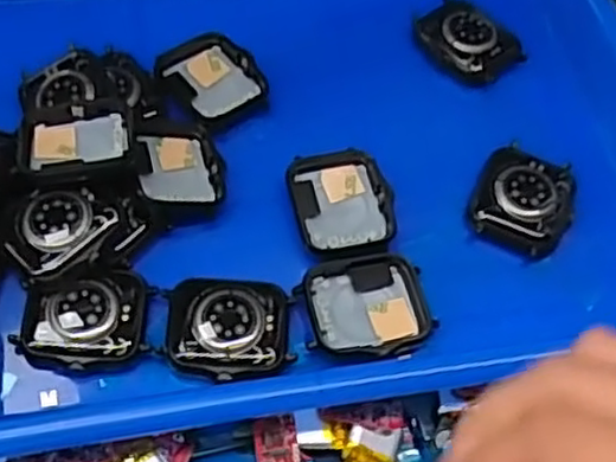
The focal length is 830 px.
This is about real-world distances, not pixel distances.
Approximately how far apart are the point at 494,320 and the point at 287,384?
0.082 meters

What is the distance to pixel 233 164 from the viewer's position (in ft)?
1.073

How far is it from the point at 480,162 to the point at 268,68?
9.7 cm

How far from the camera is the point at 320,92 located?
1.153 ft

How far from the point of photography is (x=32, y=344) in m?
0.277

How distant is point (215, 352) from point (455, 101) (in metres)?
0.158

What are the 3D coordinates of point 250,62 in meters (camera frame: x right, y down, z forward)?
(-0.025, -0.072, 0.350)

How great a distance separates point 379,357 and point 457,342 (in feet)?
0.104

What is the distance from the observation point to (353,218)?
323 mm

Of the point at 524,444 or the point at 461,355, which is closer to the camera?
the point at 524,444

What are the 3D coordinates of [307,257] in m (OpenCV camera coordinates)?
(0.000, 0.010, 0.309)

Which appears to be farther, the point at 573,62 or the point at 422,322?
the point at 573,62

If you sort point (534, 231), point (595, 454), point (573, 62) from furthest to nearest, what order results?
point (573, 62) → point (534, 231) → point (595, 454)

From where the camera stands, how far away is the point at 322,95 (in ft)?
1.150

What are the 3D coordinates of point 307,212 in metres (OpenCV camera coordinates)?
(0.000, -0.007, 0.324)

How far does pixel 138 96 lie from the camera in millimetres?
331

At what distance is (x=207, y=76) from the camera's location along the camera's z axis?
13.87 inches

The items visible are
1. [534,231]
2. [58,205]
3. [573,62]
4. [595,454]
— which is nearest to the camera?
[595,454]

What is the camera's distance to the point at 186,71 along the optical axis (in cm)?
35.1

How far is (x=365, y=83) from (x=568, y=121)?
0.086 meters

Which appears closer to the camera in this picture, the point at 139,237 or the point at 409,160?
the point at 139,237

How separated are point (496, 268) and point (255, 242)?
93 mm

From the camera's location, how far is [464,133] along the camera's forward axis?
35.2cm
